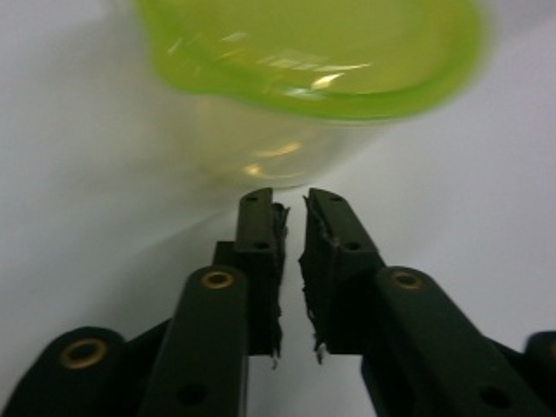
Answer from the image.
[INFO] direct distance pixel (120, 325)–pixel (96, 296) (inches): 0.5
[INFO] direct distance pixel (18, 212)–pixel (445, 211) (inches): 6.3
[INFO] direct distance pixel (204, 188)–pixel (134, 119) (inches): 1.6
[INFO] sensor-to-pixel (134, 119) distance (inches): 5.7
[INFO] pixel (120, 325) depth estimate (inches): 4.3
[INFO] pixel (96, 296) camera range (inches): 4.4
